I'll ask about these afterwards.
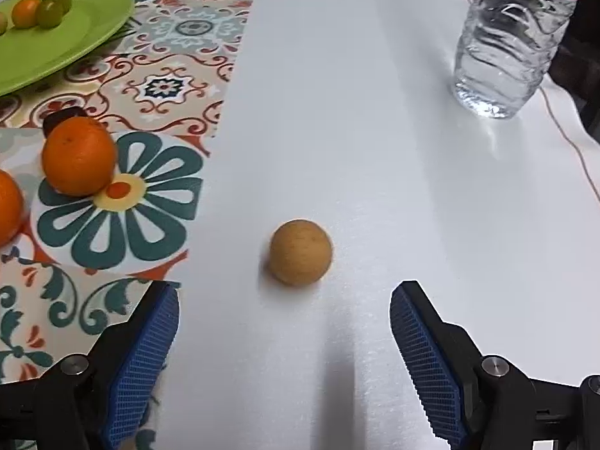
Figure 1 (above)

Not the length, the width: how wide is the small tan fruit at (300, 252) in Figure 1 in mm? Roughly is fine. 26
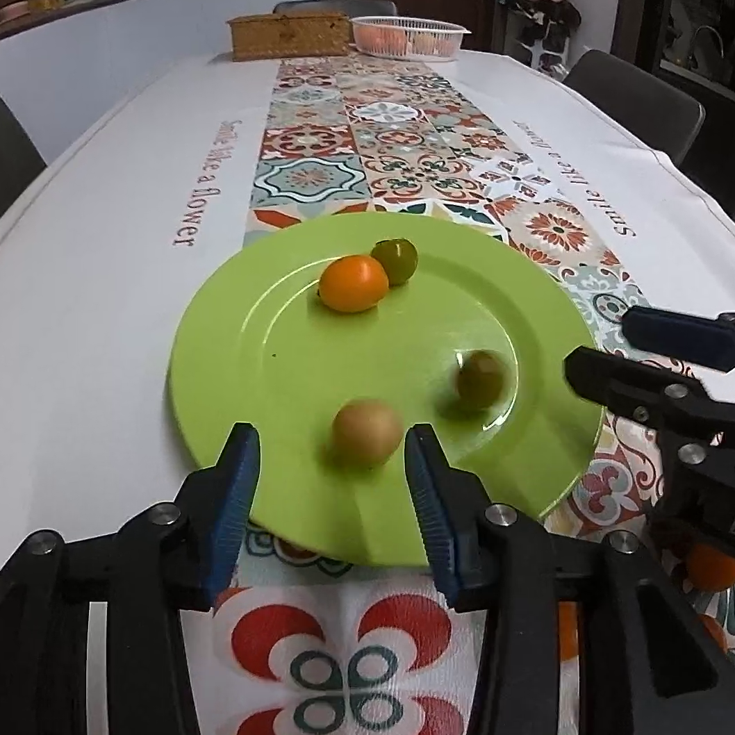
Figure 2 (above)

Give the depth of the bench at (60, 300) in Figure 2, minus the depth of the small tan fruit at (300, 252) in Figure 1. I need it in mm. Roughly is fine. 111
